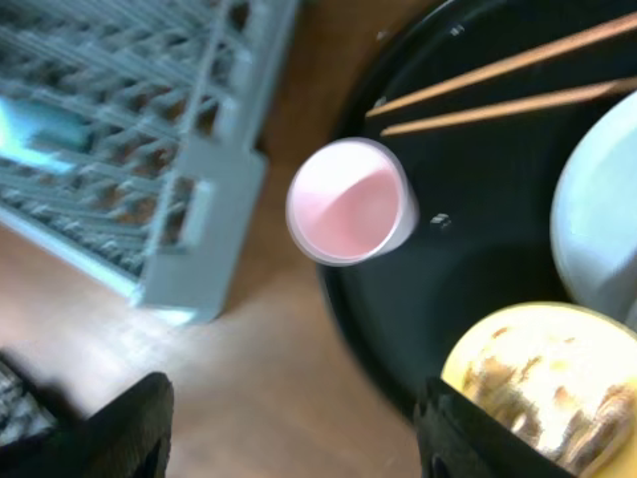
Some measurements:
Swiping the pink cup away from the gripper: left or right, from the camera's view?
right

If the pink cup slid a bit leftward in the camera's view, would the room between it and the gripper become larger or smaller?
smaller

